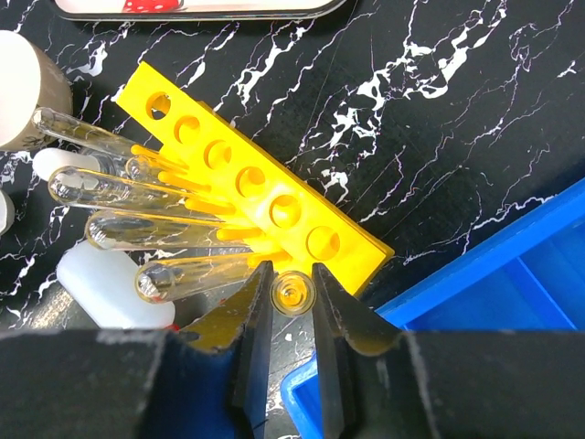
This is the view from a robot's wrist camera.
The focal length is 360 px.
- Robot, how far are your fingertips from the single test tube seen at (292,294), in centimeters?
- The distance from the fingertips to the single test tube seen at (292,294) is 2.2 centimeters.
